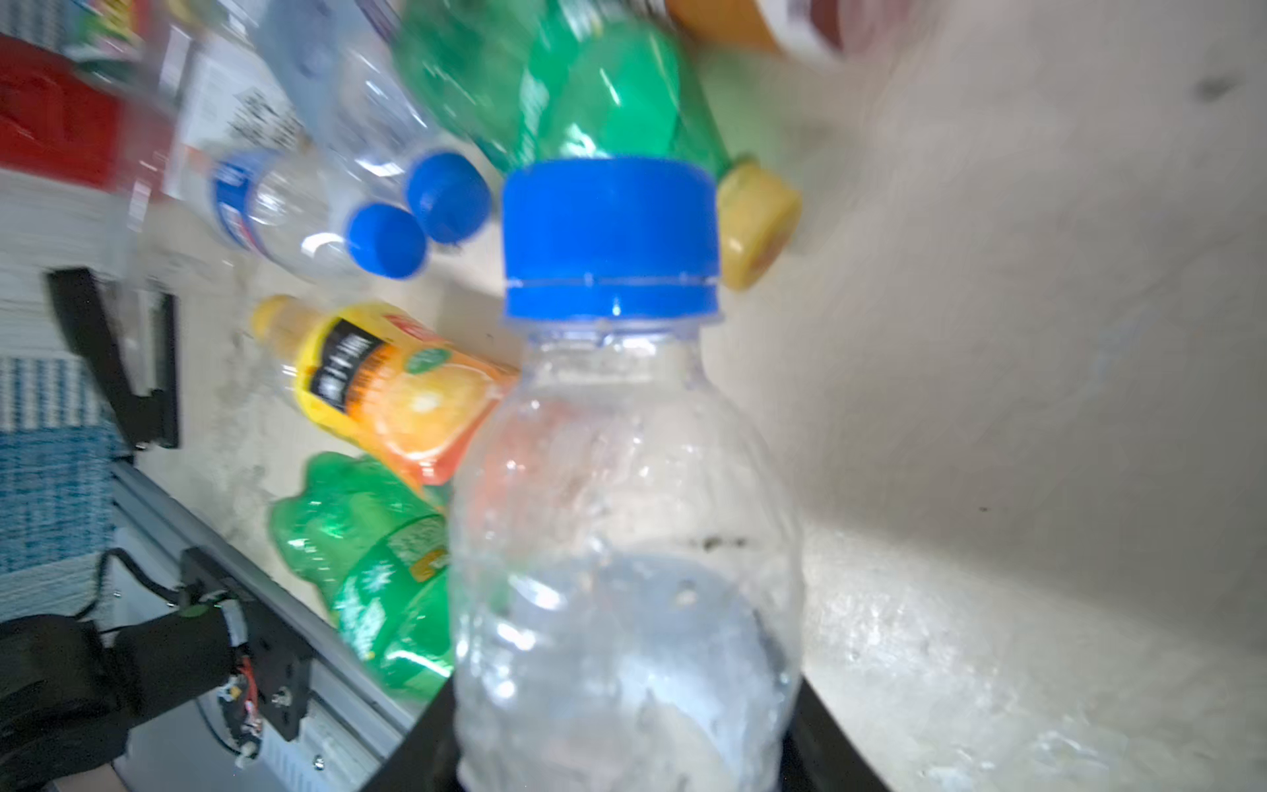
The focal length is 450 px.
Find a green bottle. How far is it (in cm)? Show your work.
Location: (358, 534)
Edge pixels: (356, 459), (363, 661)
Apparent size = sqrt((363 - 356)^2 + (661 - 459)^2) = 202 px
Actual size ≈ 8.6 cm
Depth = focal length * actual size / apparent size = 450 * 8.6 / 202 = 19.2 cm
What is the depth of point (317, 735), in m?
0.31
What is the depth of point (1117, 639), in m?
0.12
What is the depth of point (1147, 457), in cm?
11.4
